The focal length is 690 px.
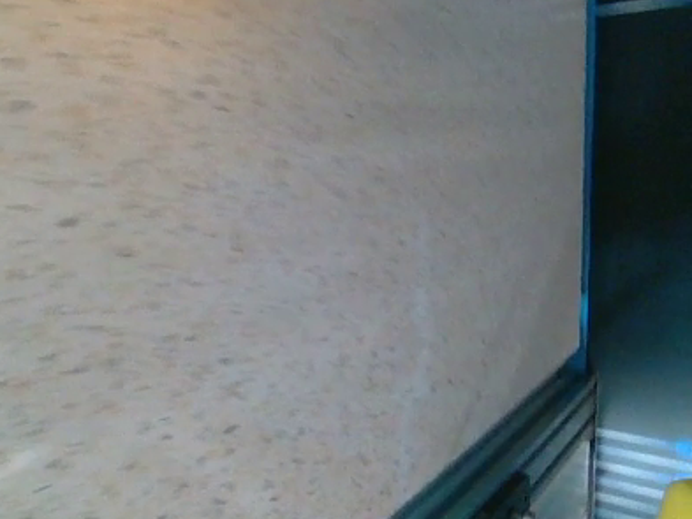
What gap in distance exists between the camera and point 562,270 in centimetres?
61.7

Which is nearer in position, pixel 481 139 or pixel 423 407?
pixel 423 407

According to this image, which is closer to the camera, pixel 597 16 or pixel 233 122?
pixel 233 122

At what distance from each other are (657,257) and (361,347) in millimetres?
446

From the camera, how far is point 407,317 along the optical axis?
38.6cm

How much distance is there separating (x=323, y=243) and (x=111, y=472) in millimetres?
138

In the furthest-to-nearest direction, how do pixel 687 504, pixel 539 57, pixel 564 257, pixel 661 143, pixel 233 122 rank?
pixel 661 143
pixel 564 257
pixel 539 57
pixel 233 122
pixel 687 504

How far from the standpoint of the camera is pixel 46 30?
0.20m

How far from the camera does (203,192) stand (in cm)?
25.1

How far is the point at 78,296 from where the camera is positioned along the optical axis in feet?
0.69

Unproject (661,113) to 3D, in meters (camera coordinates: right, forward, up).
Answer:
(0.295, 0.658, 0.137)

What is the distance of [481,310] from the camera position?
473 millimetres

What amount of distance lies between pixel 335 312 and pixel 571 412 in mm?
418

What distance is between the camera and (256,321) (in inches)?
11.05

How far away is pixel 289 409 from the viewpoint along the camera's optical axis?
303 mm

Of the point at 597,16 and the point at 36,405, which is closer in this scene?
the point at 36,405

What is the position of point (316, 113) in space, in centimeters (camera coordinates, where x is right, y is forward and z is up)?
(-1.4, 30.4, 6.5)

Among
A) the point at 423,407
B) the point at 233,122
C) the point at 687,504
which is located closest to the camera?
the point at 687,504

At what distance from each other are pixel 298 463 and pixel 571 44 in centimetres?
45.2

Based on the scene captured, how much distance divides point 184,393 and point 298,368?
0.07 m

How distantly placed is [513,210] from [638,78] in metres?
0.26

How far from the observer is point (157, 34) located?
229 mm

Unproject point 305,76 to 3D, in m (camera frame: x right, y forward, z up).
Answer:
(-0.018, 0.297, 0.079)
